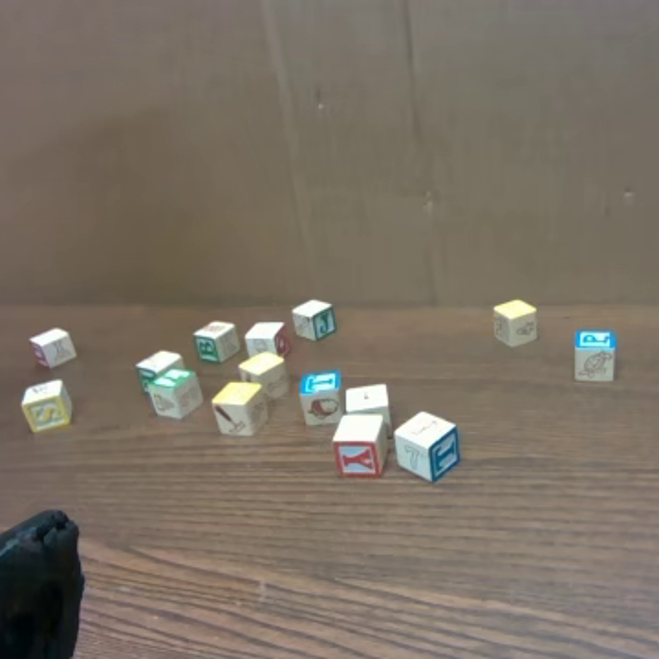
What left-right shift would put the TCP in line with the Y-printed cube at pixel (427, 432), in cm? 2.4 cm to the right
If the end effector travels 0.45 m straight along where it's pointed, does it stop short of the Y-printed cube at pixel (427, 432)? No
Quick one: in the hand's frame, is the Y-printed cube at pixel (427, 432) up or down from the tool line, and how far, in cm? 15.2 cm down
